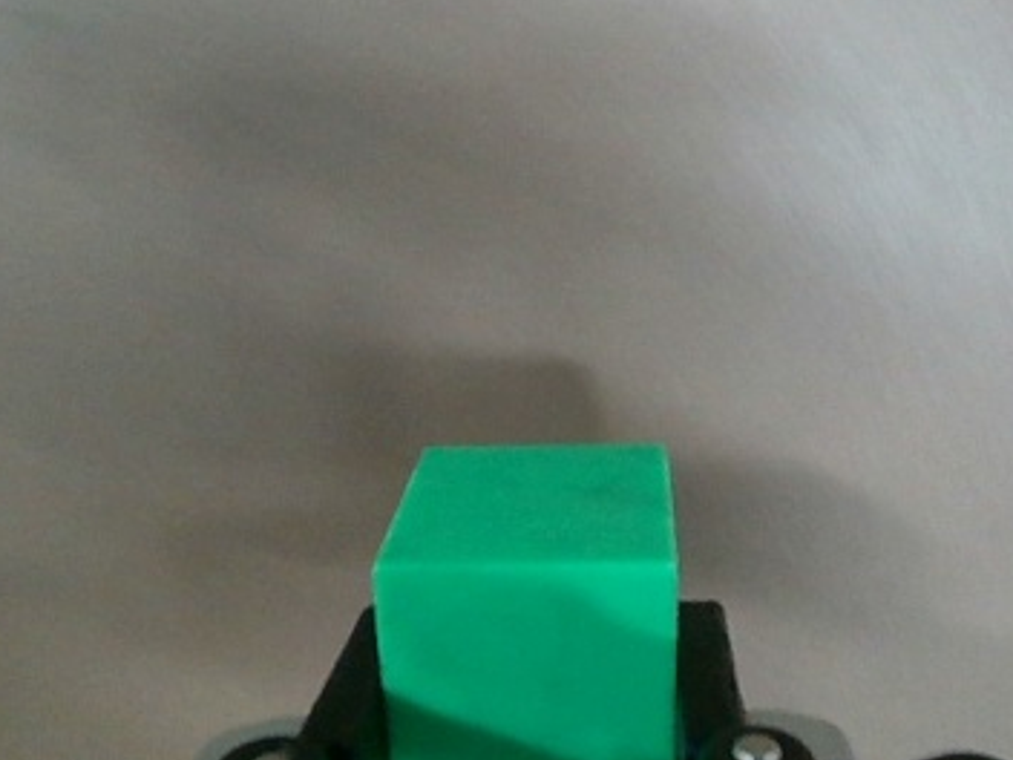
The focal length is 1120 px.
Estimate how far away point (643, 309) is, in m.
0.192
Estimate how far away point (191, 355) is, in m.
0.196
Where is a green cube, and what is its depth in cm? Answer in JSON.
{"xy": [528, 562], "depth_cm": 12.9}
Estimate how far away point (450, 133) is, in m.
0.189
